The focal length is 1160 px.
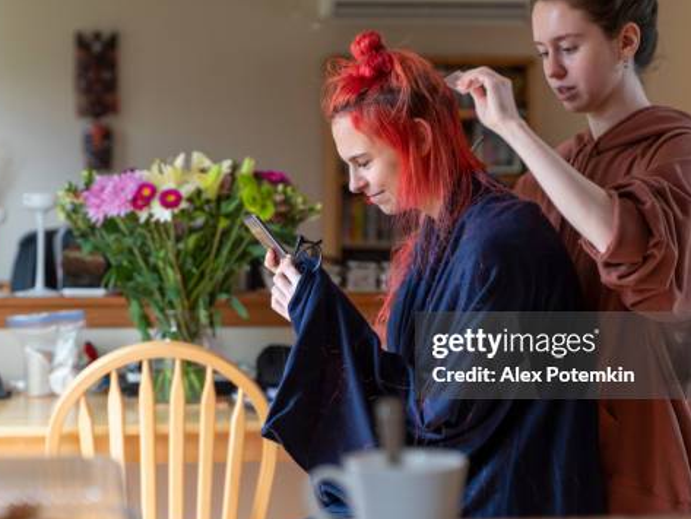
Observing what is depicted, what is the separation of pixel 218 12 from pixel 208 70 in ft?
0.94

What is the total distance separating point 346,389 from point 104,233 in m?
1.12

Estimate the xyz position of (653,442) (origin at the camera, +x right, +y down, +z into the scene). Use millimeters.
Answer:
(394, 233, 1490)

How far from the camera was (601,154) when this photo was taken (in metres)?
1.64

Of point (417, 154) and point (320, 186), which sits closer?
point (417, 154)

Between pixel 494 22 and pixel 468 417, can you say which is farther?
pixel 494 22

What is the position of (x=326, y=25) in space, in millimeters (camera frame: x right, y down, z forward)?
(-93, -1143, 5659)

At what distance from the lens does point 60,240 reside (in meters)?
3.81

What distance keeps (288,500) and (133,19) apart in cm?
341

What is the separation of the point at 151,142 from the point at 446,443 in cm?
436

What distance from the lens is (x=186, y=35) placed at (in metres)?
5.58

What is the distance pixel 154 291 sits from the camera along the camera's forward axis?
249cm

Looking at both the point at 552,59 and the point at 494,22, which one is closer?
the point at 552,59

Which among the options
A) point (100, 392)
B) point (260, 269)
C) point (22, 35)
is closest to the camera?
point (100, 392)

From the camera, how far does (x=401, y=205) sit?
1552 mm

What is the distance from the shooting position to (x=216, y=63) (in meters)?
5.61

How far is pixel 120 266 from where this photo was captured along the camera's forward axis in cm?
248

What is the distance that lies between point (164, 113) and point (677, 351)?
433 centimetres

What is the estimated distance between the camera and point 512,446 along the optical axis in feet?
4.68

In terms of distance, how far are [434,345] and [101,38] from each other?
4.40 metres

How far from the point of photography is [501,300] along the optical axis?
1405mm

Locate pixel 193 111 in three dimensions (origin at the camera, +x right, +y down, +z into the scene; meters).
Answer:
(-0.74, -0.71, 5.60)

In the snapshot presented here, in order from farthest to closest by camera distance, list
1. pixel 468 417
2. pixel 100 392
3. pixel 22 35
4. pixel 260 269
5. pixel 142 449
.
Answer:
pixel 22 35 > pixel 260 269 > pixel 100 392 > pixel 142 449 > pixel 468 417
